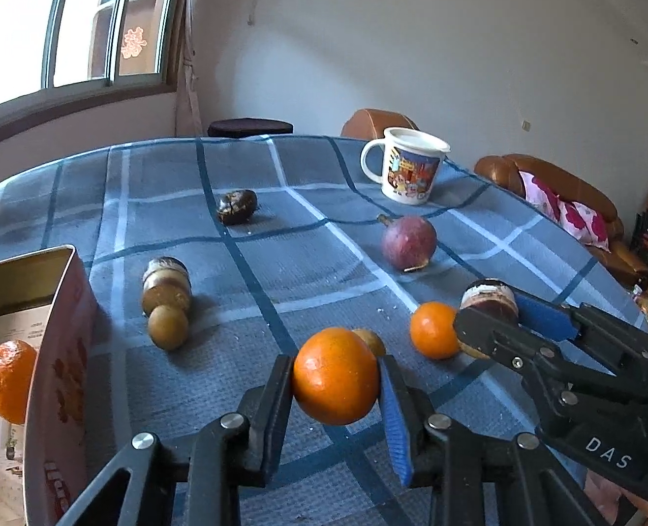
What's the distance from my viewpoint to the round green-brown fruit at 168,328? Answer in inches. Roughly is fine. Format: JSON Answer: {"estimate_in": 6}
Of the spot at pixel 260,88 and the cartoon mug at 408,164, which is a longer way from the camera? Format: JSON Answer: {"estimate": "spot at pixel 260,88"}
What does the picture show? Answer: Black robot grippers reach over a table with a blue checked cloth, holding oranges, an onion, a printed mug and other small items, with brown leather seats behind.
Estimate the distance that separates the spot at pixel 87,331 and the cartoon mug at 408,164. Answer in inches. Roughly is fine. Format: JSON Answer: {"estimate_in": 16}
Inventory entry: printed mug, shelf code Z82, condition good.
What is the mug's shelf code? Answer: The mug's shelf code is Z82.
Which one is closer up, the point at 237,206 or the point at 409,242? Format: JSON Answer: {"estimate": "point at 409,242"}
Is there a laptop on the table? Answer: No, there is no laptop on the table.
